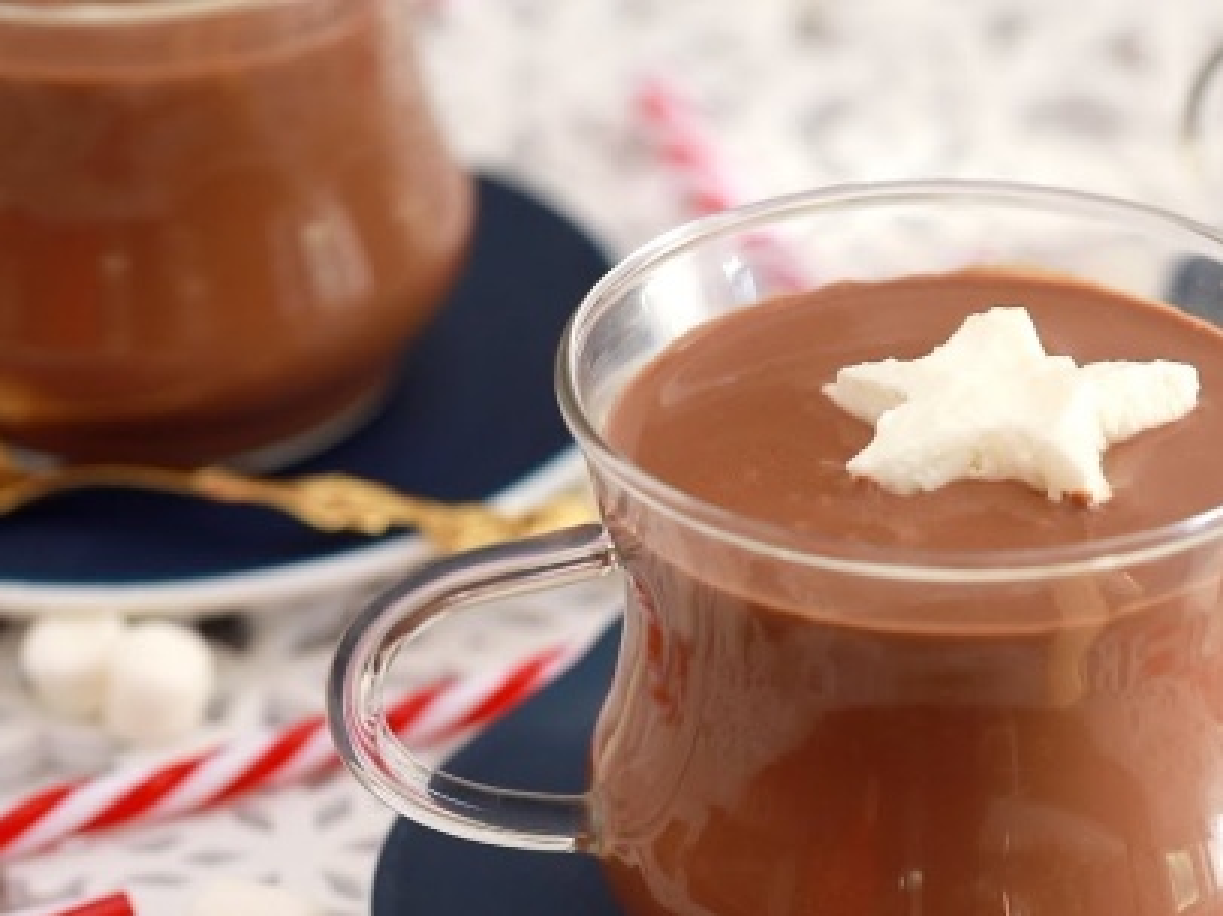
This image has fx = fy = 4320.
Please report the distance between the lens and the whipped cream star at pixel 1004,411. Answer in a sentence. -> From the viewpoint of this photo, the whipped cream star at pixel 1004,411 is 435 mm away.
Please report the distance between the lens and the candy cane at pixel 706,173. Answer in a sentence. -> From the viewpoint of this photo, the candy cane at pixel 706,173 is 660 mm away.
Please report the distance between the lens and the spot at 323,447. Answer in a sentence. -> From the viewpoint of this photo, the spot at 323,447 is 582 mm away.
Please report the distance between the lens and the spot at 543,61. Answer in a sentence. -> From the viewpoint of this photo, the spot at 543,61 is 710 mm away.
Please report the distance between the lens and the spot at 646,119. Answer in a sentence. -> From the viewpoint of this photo, the spot at 646,119 is 686 mm away.
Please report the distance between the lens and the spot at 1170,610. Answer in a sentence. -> From the viewpoint of this photo, the spot at 1170,610 is 427 mm away.
